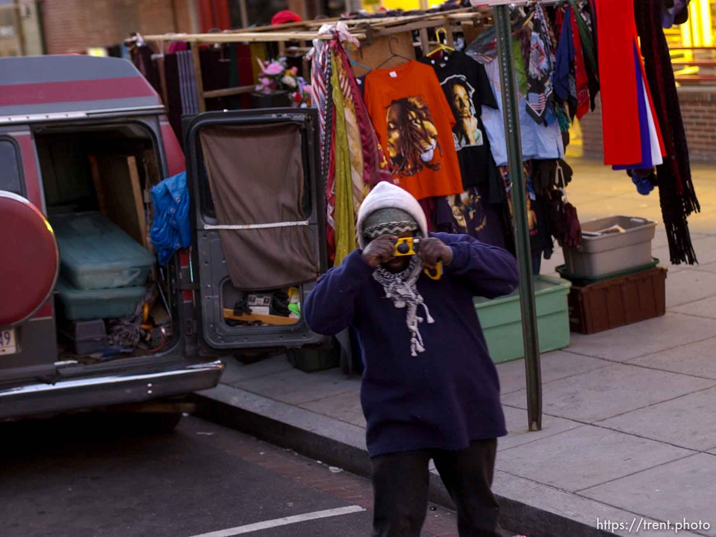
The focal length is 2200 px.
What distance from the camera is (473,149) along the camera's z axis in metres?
15.5

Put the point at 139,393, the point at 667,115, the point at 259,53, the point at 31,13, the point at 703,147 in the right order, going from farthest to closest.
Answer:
the point at 31,13 > the point at 703,147 > the point at 259,53 > the point at 667,115 > the point at 139,393

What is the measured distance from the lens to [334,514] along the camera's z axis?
453 inches

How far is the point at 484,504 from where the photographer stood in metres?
8.15

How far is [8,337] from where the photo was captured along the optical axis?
12438mm

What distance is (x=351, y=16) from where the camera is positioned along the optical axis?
19.3 meters

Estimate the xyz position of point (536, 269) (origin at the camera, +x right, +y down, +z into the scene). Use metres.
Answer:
(1.36, 0.00, 16.77)

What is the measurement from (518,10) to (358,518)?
211 inches

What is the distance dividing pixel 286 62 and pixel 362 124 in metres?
3.76

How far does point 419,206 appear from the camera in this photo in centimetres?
830

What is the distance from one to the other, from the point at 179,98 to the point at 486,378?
37.4ft

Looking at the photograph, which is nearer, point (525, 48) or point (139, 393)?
point (139, 393)

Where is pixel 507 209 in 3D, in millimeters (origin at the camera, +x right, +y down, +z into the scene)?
(1075, -427, 15828)

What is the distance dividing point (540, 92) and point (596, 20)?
699 mm

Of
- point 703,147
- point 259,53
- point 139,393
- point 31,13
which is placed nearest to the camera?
point 139,393

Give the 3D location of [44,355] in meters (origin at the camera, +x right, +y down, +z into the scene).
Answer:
(-1.81, 0.50, 12.68)

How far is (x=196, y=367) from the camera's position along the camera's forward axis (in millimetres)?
13086

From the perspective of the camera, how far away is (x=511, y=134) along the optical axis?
40.2ft

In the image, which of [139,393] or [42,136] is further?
[42,136]

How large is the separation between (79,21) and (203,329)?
25393mm

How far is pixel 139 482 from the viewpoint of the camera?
13031 mm

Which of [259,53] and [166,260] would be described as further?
[259,53]

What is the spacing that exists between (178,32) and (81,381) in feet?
82.1
